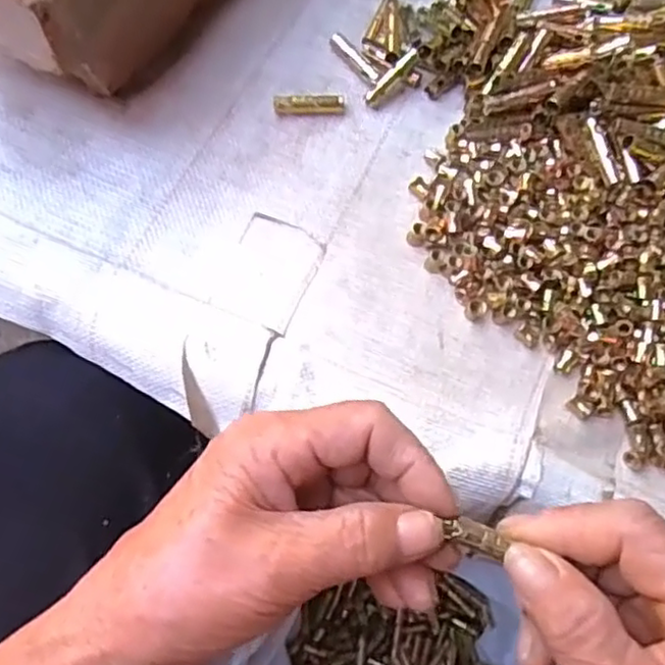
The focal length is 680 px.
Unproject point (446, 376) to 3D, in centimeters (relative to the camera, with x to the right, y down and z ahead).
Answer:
(5.6, 2.2, 33.5)

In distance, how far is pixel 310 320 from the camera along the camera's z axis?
338 mm

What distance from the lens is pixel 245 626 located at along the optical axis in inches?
8.21

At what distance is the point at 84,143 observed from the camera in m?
0.366

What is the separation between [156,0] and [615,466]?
335mm

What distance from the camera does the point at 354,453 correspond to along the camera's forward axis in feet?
0.737

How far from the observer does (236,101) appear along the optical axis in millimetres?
385

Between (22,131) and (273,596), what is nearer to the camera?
(273,596)

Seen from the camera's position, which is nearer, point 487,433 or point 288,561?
point 288,561

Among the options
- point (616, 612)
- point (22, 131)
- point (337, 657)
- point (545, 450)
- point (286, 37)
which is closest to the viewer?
point (616, 612)

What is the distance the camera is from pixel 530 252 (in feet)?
1.135

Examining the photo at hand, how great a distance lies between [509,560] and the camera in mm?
220

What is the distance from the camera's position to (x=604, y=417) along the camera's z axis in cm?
32.5

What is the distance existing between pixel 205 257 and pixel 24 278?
9.1 cm

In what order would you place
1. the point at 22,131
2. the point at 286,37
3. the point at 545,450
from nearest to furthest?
1. the point at 545,450
2. the point at 22,131
3. the point at 286,37

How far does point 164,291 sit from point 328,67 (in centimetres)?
17.2

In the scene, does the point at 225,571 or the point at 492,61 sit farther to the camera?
the point at 492,61

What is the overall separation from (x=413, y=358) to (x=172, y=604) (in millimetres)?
175

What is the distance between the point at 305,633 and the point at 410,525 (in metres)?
0.431

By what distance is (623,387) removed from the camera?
1.077ft

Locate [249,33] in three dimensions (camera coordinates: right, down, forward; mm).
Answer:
(-50, -180, 407)

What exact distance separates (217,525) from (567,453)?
18.2 cm

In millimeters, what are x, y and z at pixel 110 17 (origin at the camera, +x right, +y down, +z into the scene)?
(-109, -155, 332)
